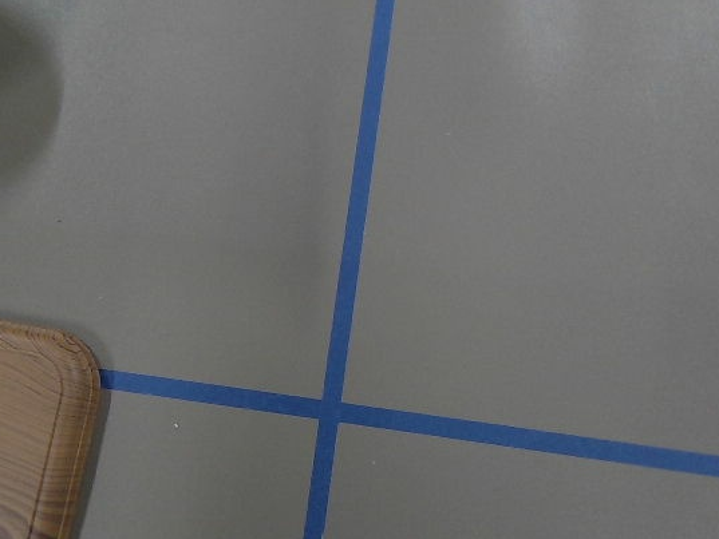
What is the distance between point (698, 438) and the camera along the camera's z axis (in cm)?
30.3

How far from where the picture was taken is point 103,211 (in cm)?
34.1

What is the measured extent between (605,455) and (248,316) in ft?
0.629

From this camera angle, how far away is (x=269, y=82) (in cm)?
34.8

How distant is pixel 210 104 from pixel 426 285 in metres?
0.156

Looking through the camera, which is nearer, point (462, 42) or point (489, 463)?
point (489, 463)

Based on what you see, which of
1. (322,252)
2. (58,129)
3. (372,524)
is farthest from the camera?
(58,129)

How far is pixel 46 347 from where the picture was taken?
0.318 metres

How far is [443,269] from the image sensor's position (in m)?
0.324

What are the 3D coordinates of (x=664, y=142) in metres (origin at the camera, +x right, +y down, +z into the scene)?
(0.157, -0.066, 0.328)

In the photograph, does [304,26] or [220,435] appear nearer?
[220,435]

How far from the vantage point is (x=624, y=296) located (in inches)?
12.45

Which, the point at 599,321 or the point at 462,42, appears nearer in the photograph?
the point at 599,321

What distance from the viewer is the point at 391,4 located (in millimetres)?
350

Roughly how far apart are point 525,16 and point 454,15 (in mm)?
38

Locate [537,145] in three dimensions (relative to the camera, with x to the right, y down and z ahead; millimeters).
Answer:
(93, -65, 332)

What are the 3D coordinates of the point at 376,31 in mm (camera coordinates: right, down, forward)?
(9, -131, 348)

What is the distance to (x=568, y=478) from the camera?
0.303 metres

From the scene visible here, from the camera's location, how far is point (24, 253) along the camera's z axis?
0.340 metres

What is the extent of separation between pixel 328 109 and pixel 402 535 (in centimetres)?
22.6

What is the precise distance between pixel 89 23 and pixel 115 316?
0.567 ft

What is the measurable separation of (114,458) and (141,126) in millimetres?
181

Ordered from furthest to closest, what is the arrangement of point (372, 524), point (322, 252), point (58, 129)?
point (58, 129), point (322, 252), point (372, 524)
